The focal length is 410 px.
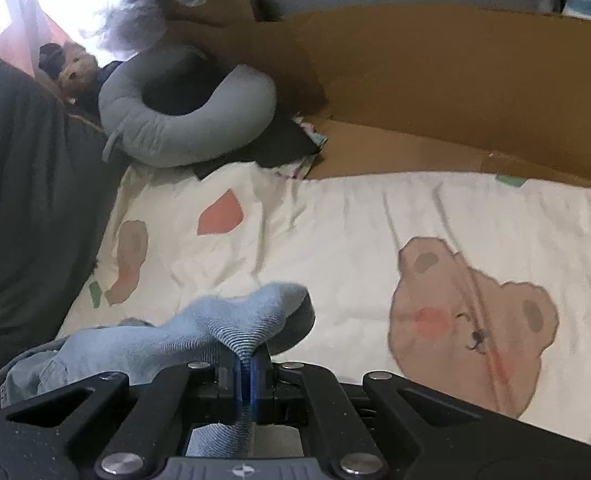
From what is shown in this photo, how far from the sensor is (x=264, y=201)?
56.1 cm

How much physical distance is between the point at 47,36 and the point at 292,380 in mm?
768

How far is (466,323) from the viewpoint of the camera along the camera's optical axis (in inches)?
14.90

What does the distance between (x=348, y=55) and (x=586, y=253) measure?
414mm

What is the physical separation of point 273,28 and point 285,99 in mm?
150

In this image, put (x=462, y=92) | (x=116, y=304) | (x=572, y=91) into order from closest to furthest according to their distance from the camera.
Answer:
(x=572, y=91) < (x=462, y=92) < (x=116, y=304)

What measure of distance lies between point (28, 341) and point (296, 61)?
628 millimetres

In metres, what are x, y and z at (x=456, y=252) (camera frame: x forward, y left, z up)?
(0.436, -0.182, -0.013)

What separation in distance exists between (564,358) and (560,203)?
194mm

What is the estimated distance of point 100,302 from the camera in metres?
0.594

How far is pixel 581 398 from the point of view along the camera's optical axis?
28.4 cm

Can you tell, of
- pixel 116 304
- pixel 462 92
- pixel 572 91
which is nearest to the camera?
pixel 572 91

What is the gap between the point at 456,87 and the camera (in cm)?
48.2

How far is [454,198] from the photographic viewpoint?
0.482 m

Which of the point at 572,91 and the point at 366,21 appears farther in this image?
the point at 366,21

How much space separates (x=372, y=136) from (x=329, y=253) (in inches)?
9.36

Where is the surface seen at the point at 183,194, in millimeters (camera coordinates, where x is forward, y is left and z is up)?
(587, 166, 69)

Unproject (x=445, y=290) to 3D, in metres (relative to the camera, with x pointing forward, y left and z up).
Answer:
(0.411, -0.160, -0.052)

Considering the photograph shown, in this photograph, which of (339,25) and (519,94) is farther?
(339,25)

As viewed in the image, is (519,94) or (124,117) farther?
(124,117)

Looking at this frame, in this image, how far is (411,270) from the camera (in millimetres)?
445

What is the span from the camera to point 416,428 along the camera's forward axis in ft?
0.220

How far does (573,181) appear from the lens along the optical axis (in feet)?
1.426
